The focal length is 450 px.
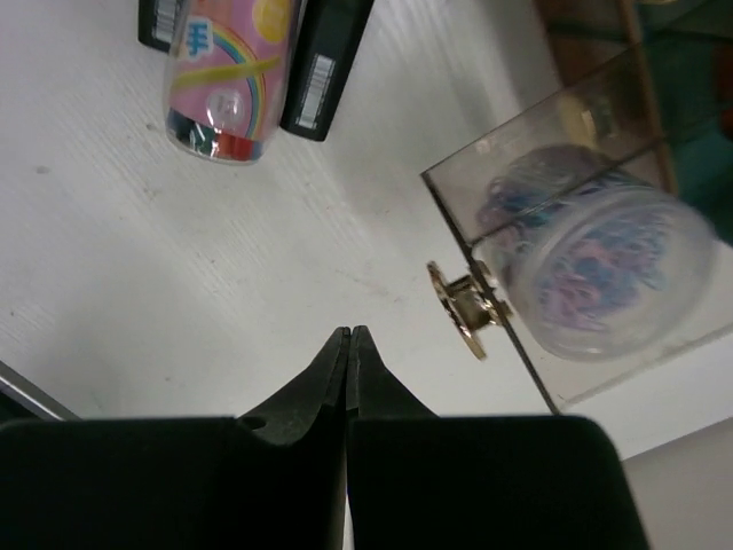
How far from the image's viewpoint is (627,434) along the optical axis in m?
0.406

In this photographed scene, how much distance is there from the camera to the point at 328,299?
0.942 feet

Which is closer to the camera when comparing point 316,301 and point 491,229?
point 491,229

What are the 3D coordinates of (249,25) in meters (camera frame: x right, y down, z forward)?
(-0.044, -0.094, 0.166)

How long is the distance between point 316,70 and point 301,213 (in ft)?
0.255

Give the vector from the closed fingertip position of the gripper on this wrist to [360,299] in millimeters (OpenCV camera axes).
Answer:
(0, -6, 141)

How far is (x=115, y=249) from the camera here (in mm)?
252

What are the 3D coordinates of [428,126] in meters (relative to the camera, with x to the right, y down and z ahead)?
(0.031, -0.079, 0.236)

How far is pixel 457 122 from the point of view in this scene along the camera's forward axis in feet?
0.776

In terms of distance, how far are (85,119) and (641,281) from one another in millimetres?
245

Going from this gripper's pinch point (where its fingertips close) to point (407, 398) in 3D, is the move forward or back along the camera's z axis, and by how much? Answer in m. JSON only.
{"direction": "back", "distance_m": 0.061}

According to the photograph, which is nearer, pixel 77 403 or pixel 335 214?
pixel 335 214

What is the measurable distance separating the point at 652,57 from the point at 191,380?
0.306 m

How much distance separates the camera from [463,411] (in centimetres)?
36.1

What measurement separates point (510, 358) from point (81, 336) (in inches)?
11.42

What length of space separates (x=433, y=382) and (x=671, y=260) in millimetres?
224

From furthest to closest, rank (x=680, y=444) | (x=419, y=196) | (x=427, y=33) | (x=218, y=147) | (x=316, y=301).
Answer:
(x=680, y=444)
(x=316, y=301)
(x=419, y=196)
(x=427, y=33)
(x=218, y=147)

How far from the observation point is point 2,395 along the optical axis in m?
0.304

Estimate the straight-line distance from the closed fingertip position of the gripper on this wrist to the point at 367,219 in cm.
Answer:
12.3

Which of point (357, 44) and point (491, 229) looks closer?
point (491, 229)

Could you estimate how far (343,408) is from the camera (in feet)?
0.279

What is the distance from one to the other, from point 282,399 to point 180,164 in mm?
183

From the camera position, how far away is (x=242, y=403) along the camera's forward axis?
1.074 feet

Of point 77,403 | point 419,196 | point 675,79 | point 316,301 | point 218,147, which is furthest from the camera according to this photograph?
point 77,403

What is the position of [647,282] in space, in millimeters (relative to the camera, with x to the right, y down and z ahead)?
(84, 1, 136)

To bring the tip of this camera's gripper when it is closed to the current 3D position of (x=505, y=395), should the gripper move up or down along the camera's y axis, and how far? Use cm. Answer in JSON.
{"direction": "down", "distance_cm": 7.4}

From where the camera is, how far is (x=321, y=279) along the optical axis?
0.279 meters
